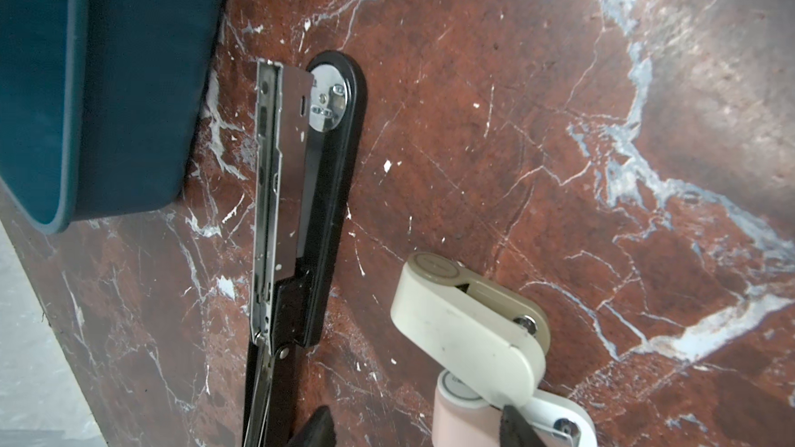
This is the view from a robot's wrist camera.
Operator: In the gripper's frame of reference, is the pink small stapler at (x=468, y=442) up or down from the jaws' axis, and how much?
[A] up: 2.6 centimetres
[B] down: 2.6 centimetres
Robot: [B]
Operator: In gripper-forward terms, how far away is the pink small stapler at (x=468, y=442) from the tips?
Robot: 1.1 centimetres
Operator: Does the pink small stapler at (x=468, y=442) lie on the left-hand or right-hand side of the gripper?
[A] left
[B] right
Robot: [B]
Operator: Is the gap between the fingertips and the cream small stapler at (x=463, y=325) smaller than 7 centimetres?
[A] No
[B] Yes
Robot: [B]
